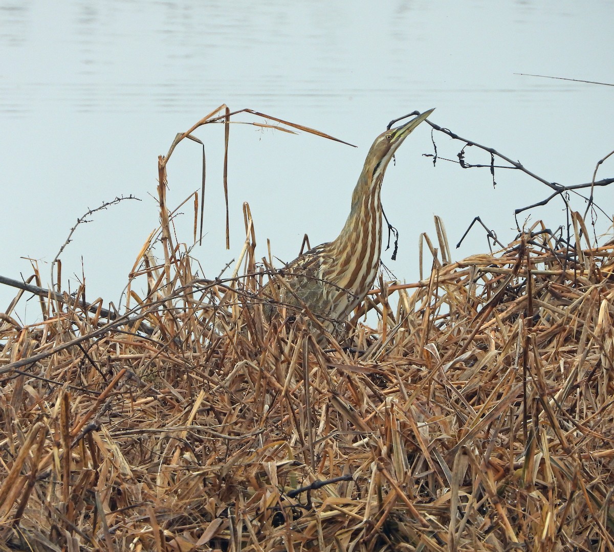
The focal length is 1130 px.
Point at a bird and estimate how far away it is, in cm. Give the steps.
Position in the image: (347, 251)
Edges: (309, 310), (429, 110)
Apparent span = sqrt((429 - 309)**2 + (310 - 110)**2) = 233 px
Actual span ~ 34.0 cm
Depth = focal length * actual span / apparent span = 1130 * 34.0 / 233 = 164.9 cm
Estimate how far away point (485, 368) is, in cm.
120.3
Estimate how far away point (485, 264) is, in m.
1.44
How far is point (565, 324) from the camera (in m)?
1.27
